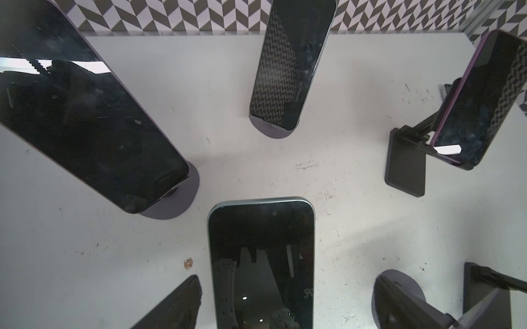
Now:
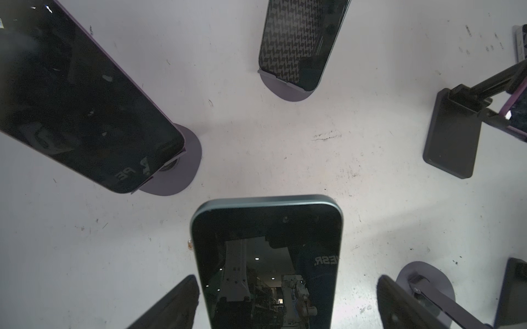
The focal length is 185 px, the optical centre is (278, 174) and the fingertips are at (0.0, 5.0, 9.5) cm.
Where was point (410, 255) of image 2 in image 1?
[383, 264]
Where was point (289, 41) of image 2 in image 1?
[271, 91]
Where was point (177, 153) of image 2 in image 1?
[181, 179]
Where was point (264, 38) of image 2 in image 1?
[253, 89]
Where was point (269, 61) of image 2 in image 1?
[254, 107]
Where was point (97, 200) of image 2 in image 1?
[100, 226]
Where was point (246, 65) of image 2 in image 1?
[238, 111]
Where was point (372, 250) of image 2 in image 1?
[350, 262]
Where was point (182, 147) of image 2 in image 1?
[187, 174]
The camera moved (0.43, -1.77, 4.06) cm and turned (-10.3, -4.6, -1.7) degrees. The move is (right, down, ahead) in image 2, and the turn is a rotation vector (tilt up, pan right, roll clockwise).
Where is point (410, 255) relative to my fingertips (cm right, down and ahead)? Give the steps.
In image 1: (383, 264)
Lens distortion: small, but non-square pixels can throw off triangulation
Depth ≈ 23.9 cm
Right of the camera ≈ 17.0 cm
Down from the camera ≈ 9.7 cm
From the fingertips = (right, down, depth) − fingertips = (17.0, 9.7, 23.9) − (0.0, 5.0, 9.5) = (17.0, 4.7, 14.4) cm
Between the fingers? no
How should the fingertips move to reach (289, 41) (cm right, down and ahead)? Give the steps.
In image 1: (271, 91)
Lens distortion: small, but non-square pixels can throw off triangulation
Depth ≈ 20.8 cm
Right of the camera ≈ 1.2 cm
Down from the camera ≈ -14.1 cm
From the fingertips = (right, down, depth) − fingertips = (1.2, -14.1, 20.8) − (0.0, 5.0, 9.5) = (1.2, -19.1, 11.3) cm
Between the fingers? no
